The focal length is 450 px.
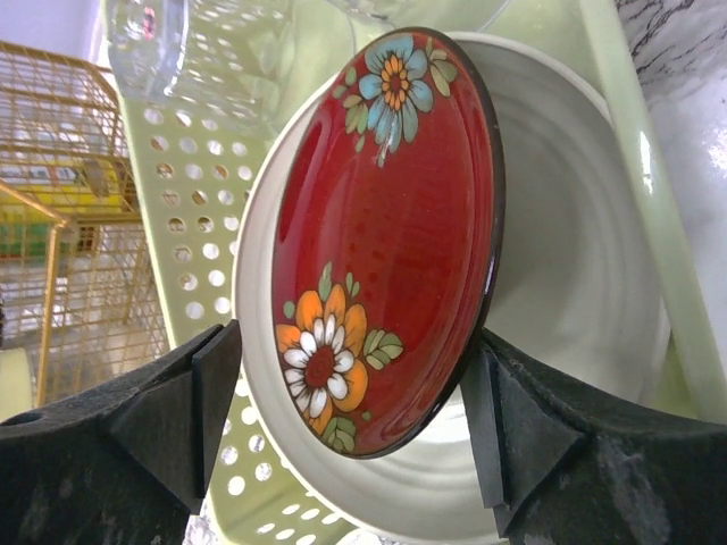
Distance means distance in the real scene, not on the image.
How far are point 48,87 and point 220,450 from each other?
28.5cm

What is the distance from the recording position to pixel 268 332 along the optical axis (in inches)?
9.37

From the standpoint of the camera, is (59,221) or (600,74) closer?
(600,74)

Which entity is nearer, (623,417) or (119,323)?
(623,417)

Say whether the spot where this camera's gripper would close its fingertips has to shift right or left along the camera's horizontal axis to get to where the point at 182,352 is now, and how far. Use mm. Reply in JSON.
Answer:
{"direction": "left", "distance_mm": 41}

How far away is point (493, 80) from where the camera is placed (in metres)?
0.167

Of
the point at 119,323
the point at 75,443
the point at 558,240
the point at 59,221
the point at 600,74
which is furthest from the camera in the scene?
the point at 119,323

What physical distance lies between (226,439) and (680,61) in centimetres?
24.2

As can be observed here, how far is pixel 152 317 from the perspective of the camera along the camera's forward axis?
0.358 m

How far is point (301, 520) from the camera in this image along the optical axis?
0.662 feet

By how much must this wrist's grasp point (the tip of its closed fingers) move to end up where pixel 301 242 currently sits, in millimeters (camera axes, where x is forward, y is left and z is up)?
(43, 22, 34)

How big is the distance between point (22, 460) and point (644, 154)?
0.350 ft

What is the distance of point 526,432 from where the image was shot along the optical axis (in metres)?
0.086

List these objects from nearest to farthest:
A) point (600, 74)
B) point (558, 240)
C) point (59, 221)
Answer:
point (600, 74), point (558, 240), point (59, 221)

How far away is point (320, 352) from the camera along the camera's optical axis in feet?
0.571

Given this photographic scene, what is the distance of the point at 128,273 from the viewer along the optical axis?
14.60 inches

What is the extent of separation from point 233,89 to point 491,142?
0.135 metres

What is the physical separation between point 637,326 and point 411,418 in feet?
0.293

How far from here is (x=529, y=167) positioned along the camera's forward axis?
0.573 ft

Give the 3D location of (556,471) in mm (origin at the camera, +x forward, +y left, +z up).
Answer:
(73, -31, -32)

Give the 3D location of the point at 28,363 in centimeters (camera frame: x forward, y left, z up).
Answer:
(28.4, 21.8, -5.7)

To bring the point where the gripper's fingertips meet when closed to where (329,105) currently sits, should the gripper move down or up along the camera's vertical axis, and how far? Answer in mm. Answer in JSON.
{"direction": "up", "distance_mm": 89}

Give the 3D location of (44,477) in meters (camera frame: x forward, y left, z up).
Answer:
(0.058, 0.042, -0.027)

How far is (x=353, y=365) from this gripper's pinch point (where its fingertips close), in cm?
1.5

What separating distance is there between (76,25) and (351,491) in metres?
0.507

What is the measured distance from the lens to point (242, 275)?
0.786 feet
